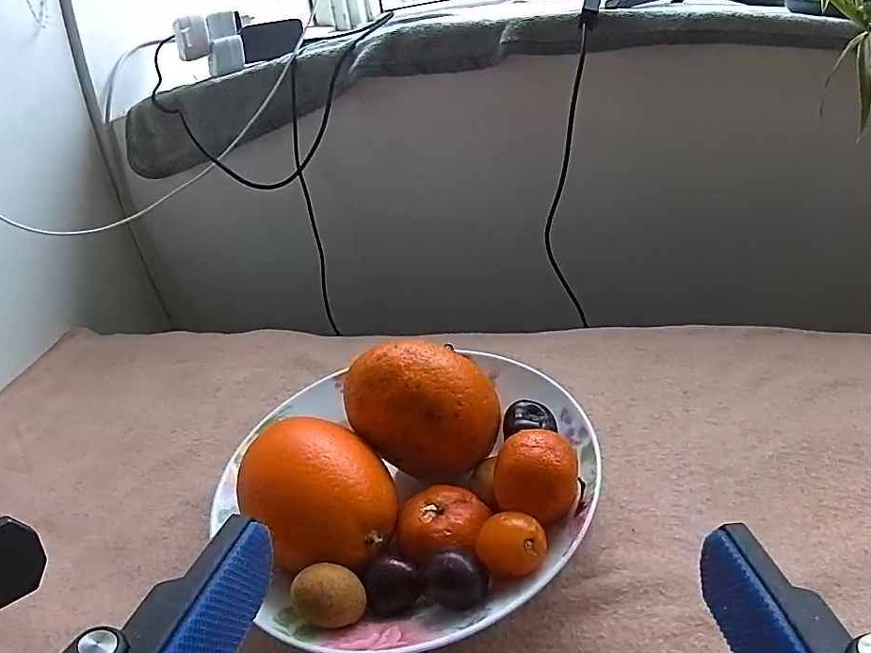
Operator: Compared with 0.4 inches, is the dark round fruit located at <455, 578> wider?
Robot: Yes.
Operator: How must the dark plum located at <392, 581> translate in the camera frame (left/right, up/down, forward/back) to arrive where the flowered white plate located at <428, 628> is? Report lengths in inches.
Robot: right by 0.6 / down by 0.5 / back by 0.6
